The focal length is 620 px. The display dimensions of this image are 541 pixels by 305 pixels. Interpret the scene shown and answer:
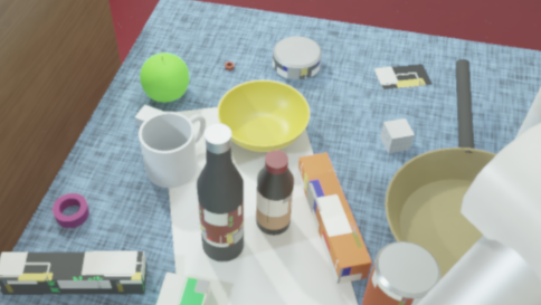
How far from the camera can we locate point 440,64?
3.713 ft

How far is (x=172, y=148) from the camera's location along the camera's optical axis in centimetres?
97.8

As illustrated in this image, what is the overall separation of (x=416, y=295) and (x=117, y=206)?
1.447 ft

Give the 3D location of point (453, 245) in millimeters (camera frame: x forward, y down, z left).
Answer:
(883, 127, -247)

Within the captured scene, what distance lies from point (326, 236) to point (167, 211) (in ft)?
0.775

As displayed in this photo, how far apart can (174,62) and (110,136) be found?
0.164 metres

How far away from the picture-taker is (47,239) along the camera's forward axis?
2.835 ft

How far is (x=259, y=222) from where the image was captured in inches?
34.45

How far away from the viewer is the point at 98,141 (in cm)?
98.9

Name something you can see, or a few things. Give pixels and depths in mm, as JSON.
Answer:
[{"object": "mug", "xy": [170, 137], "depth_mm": 960}, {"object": "box", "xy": [182, 302], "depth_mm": 787}, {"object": "can", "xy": [296, 58], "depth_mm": 1080}, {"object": "bottle", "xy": [274, 194], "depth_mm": 811}]

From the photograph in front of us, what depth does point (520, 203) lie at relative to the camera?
31.1cm

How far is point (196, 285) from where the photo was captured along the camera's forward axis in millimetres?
803

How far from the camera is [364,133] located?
1.018 m

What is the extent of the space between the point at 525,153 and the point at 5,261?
27.17 inches

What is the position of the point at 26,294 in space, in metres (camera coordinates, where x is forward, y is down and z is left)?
(0.805, 0.192, 0.329)
